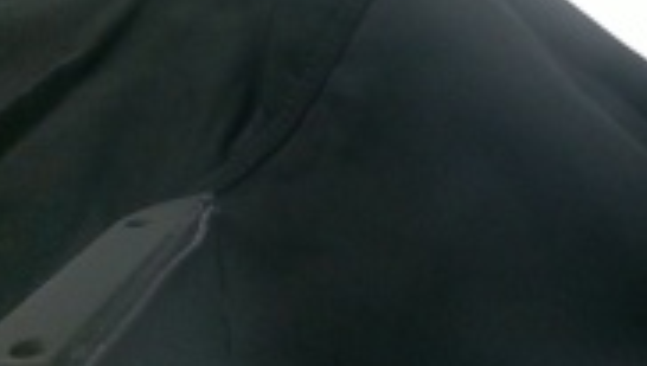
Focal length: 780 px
For the spot at (488,108) versus the spot at (133,122), the deeper object is the spot at (133,122).
The spot at (307,236) sits 173 mm from the camera.
Of the spot at (478,289) and the spot at (175,55), the one sitting further away is the spot at (175,55).
The depth of the spot at (83,214) is 196 mm.
The depth of the spot at (399,47) is 184 mm.
